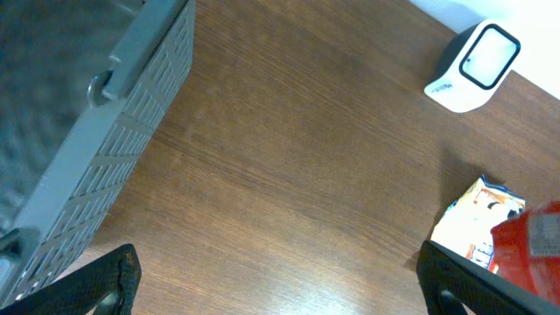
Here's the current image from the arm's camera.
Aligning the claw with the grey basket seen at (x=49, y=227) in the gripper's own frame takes 12.1 cm to the left and 2.5 cm down.
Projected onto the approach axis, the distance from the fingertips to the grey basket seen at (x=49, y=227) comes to 4.6 cm.
